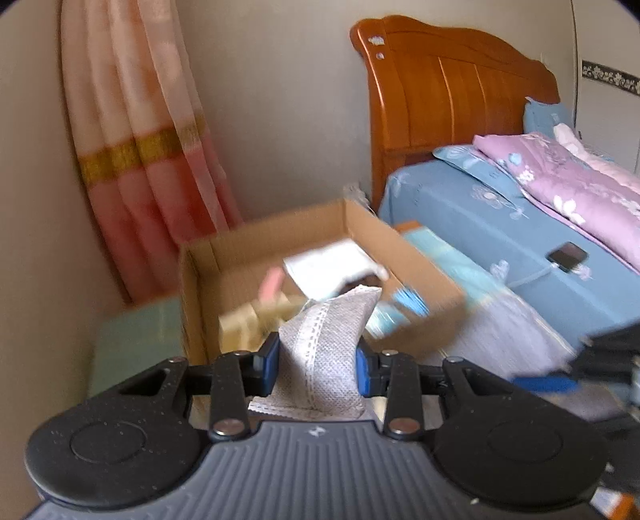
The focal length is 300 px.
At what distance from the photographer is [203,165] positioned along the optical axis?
623mm

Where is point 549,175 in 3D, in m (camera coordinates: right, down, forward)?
(0.779, -0.312, 0.740)

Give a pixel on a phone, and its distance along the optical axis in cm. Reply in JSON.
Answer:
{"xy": [567, 256], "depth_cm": 54.7}

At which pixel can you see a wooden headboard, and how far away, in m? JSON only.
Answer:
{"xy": [440, 92], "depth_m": 0.973}

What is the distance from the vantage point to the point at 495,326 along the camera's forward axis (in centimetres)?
29.9

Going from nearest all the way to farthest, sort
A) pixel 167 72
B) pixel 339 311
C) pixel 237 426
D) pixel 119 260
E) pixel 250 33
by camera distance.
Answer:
1. pixel 237 426
2. pixel 339 311
3. pixel 167 72
4. pixel 119 260
5. pixel 250 33

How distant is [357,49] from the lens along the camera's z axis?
2.843ft

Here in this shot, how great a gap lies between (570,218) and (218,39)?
1.234 metres

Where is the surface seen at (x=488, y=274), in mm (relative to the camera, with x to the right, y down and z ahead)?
(247, 8, 380)

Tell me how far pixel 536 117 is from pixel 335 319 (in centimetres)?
168.4

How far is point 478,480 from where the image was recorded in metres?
0.039

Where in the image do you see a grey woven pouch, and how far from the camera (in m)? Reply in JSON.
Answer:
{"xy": [326, 332], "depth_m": 0.131}

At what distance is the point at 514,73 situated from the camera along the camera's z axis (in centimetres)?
110.0

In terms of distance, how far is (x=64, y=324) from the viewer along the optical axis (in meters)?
0.295

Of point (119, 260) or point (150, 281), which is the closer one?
point (119, 260)

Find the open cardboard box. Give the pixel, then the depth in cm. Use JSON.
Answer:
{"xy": [404, 250], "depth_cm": 33.3}

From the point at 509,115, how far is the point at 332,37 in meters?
0.980

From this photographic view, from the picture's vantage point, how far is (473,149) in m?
0.947

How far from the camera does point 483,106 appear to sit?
1.074m

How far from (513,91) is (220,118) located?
1455 mm

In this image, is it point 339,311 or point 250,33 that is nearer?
point 339,311

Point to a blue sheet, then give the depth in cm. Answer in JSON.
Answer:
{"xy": [472, 224], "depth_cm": 73.9}
